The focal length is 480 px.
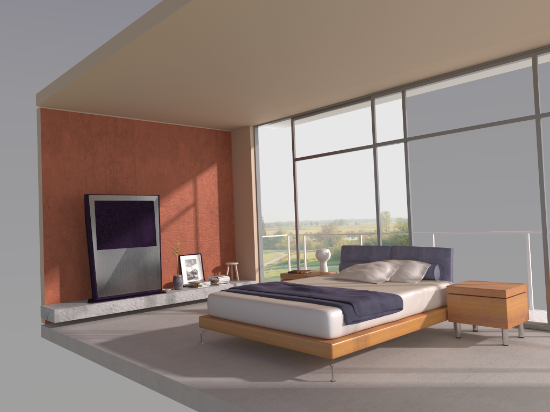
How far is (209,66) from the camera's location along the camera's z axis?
549 centimetres

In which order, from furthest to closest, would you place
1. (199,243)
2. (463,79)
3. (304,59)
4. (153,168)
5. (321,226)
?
(321,226) > (199,243) > (153,168) > (463,79) > (304,59)

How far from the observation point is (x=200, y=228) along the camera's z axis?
28.6ft

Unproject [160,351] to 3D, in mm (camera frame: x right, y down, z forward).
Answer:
(-1216, 1554, 5075)

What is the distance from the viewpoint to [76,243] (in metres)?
7.20

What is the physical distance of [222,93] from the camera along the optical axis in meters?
6.63

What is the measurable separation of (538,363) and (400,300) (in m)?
1.27

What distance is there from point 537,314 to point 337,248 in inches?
793

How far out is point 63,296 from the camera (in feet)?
23.1

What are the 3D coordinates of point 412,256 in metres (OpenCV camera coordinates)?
(1.73, 0.64, 6.02)

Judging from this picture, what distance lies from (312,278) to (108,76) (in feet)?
11.8

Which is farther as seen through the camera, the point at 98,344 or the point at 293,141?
the point at 293,141

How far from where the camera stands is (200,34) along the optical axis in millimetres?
4557

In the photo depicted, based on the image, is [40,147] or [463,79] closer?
[463,79]

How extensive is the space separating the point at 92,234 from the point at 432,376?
200 inches

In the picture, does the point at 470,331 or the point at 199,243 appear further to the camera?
the point at 199,243

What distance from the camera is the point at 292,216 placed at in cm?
2587

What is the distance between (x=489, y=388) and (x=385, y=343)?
4.86 feet

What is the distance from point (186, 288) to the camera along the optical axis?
8.10 m

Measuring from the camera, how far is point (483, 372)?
3989 mm

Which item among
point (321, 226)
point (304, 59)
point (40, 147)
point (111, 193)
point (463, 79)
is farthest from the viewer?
point (321, 226)

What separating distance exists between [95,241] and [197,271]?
6.91 ft

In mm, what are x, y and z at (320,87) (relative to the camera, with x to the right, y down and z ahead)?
(629, -1631, 6528)
